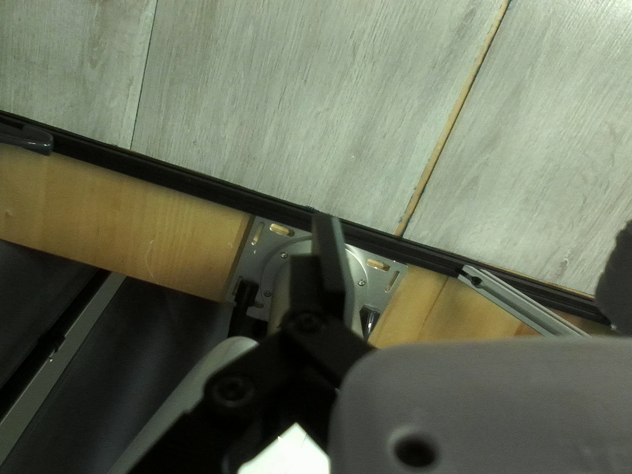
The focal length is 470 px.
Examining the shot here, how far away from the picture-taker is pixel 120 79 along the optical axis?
0.471 m

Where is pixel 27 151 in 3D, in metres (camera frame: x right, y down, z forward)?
(-0.317, -0.094, 0.498)

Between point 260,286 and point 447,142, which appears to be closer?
point 447,142

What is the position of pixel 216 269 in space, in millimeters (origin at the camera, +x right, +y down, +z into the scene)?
(-120, 39, 562)

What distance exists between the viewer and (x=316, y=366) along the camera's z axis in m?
0.096

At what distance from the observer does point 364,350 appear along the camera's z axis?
0.321 ft

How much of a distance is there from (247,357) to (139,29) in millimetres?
447

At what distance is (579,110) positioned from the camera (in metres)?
0.489

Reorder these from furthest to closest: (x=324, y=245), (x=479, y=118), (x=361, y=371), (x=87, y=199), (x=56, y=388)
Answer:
(x=56, y=388), (x=87, y=199), (x=479, y=118), (x=324, y=245), (x=361, y=371)

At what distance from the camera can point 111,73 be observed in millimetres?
468

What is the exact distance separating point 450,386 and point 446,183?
1.536ft

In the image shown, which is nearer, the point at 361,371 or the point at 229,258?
the point at 361,371

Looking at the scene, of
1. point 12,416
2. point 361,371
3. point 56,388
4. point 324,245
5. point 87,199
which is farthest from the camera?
point 56,388

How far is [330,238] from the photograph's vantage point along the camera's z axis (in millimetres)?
129

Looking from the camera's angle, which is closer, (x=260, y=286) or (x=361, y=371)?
(x=361, y=371)

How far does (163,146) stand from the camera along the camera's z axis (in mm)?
500

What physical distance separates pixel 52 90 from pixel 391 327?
467 millimetres

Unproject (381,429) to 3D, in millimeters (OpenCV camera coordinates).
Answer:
(9, 28, 69)

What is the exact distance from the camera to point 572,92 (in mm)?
482

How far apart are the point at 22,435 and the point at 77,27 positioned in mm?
485

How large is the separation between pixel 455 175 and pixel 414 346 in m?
0.463

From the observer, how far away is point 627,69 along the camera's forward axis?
473mm

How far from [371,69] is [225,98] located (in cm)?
14.9
